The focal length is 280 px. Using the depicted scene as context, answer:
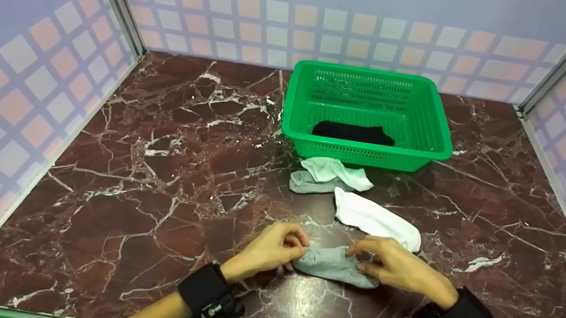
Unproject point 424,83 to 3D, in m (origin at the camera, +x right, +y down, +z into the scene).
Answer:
(0.352, -0.187, 0.686)

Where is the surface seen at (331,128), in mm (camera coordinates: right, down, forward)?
(116, -72, 672)

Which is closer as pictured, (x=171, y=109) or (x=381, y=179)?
(x=381, y=179)

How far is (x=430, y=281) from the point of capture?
15.34 inches

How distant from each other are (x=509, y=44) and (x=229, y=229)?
83.7 cm

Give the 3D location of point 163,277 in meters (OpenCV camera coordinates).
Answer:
(-0.200, 0.199, 0.489)

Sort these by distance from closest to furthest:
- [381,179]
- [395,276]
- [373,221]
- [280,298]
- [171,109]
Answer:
[395,276] < [280,298] < [373,221] < [381,179] < [171,109]

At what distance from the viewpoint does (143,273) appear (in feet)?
1.62

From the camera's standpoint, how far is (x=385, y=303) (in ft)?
1.53

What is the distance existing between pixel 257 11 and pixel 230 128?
1.101 ft

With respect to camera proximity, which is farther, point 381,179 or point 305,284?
point 381,179

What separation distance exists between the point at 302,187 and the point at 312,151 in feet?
0.27

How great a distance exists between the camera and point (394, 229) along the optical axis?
53.6 centimetres

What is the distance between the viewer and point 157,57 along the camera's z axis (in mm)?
878

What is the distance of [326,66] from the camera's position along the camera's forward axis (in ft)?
2.37

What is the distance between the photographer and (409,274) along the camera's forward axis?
40.4 cm

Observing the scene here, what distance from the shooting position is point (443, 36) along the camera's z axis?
73.5 cm

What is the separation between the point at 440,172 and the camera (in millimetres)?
642

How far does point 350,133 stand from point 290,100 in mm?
164

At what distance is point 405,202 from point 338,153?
180 mm

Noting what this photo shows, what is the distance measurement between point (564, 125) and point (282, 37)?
0.80 m

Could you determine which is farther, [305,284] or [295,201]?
[295,201]

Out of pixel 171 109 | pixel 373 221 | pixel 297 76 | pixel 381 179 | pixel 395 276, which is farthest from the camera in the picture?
pixel 171 109
